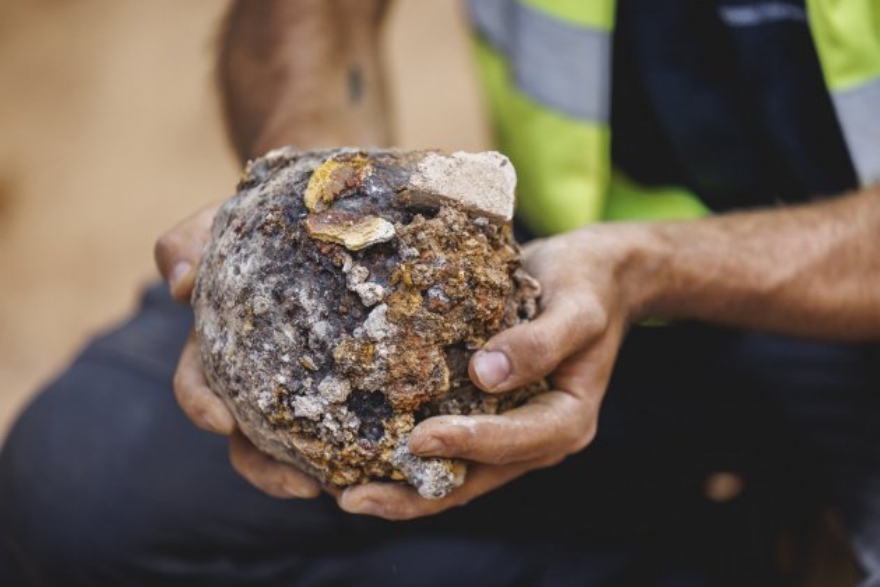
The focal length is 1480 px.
Going straight from the surface at (696, 24) to the rocky mineral lump at (361, 305) covers forty centimetres.
Checking the surface at (696, 24) against the rocky mineral lump, the one with less depth is the rocky mineral lump.
Looking through the camera, the surface at (112, 359) is about one hundred nine centimetres away.
In this image, the depth of the surface at (877, 440) is roughly one hundred five centimetres.
The camera depth at the surface at (520, 306) is eighty-four centimetres.
The straight-line distance between the surface at (112, 359) and the surface at (520, 306) is thirty-eight centimetres.
